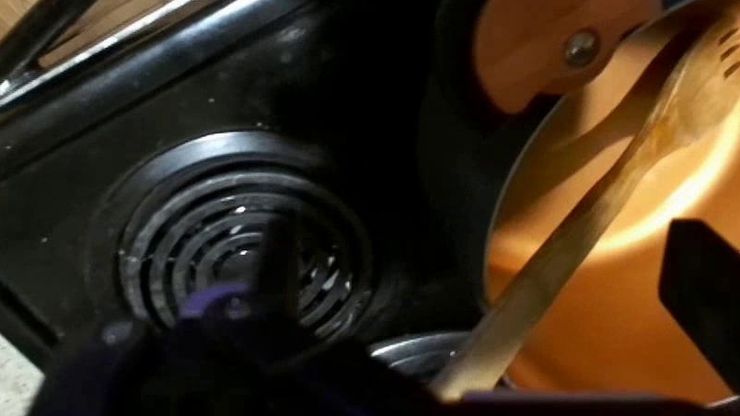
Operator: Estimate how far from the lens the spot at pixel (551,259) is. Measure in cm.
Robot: 29.8
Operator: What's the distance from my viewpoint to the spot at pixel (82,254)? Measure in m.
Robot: 0.385
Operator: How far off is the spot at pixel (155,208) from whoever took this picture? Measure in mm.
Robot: 373
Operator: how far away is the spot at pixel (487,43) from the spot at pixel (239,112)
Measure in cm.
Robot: 18.6
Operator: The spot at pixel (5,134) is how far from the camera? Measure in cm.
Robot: 33.8
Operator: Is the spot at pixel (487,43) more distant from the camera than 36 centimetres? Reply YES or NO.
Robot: NO
